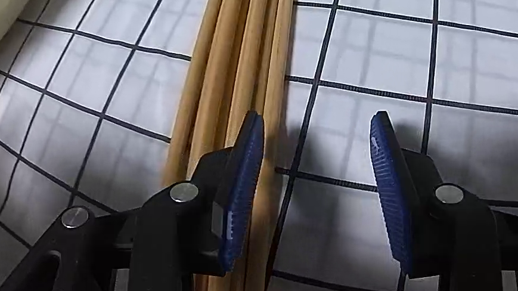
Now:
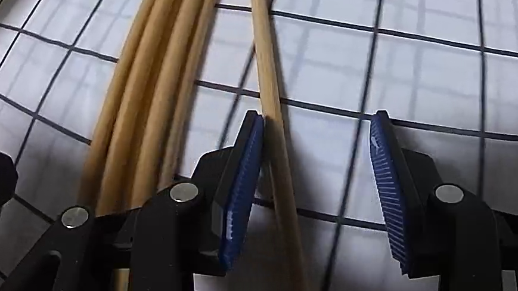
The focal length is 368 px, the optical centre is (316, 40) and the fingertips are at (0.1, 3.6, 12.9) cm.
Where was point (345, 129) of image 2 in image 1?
[415, 113]
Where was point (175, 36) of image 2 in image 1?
[248, 31]
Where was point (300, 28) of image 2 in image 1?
[366, 21]
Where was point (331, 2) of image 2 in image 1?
out of view
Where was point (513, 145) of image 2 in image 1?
out of view
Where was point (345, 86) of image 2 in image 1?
[413, 73]
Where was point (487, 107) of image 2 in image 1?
out of view
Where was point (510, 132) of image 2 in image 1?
out of view
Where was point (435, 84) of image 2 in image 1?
[490, 70]
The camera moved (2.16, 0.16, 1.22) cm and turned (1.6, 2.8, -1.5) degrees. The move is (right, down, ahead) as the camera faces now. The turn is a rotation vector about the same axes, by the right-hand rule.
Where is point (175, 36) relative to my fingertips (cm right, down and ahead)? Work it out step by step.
Same point in image 1: (248, 31)
Lens distortion: too large to triangulate
Estimated depth ≈ 15.0 cm
Right of the camera ≈ -6.1 cm
Down from the camera ≈ -0.2 cm
From the fingertips = (right, down, depth) − fingertips = (-6.1, -0.2, 15.0) − (0.1, 3.6, 12.9) = (-6.2, -3.8, 2.1) cm
Between the fingers? no
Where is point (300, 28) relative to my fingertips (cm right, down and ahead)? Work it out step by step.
Same point in image 1: (366, 21)
Lens distortion: small
Without the rotation = (366, 21) rotated by (-1.6, -2.8, 1.5) degrees = (348, 32)
Parallax in x = 348 − 300 = 48 px
Pixels from centre = 348 − 316 = 32 px
Depth = (focal length × move right − pixels from centre × move ahead) ÷ parallax = (368 × 2.16 − 32 × 1.22) ÷ 48 = (794.88 − 39.04) ÷ 48 = 755.84 ÷ 48 = 15.7 cm
Right of the camera = (x − centre x) × depth ÷ focal length = (300 − 316) × 15.7 ÷ 368 = -0.7 cm
Down from the camera = (y − centre y) × depth ÷ focal length = (28 − 40) × 15.7 ÷ 368 = -0.5 cm
From the fingertips = (right, down, depth) − fingertips = (-0.7, -0.5, 15.7) − (0.1, 3.6, 12.9) = (-0.8, -4.1, 2.8) cm
Between the fingers? no
